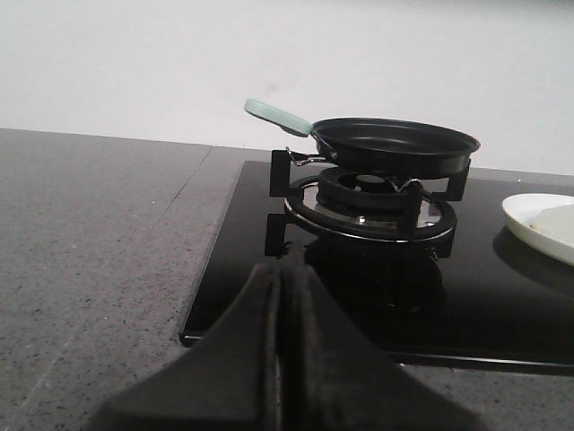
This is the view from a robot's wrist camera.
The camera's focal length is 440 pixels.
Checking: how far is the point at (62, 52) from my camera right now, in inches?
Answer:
26.6 inches
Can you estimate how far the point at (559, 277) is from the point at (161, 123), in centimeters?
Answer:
57.9 centimeters
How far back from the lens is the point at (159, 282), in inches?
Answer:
12.3 inches
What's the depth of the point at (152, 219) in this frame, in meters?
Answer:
0.418 meters
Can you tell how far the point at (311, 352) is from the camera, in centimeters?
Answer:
7.7 centimeters
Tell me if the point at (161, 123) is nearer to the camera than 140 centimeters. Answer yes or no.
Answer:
yes
